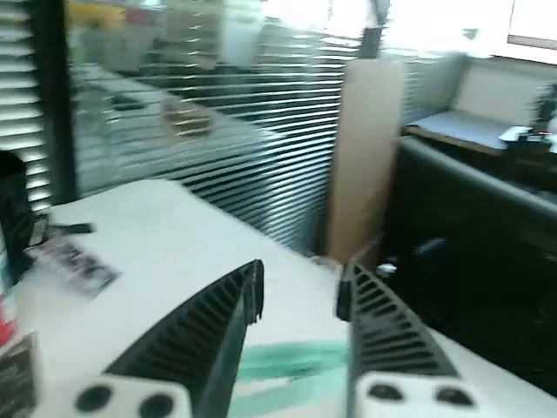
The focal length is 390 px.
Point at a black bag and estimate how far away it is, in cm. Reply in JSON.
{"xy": [16, 213], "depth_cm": 42.6}
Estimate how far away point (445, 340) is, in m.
0.462
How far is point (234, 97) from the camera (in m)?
0.827
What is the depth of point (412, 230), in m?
0.586
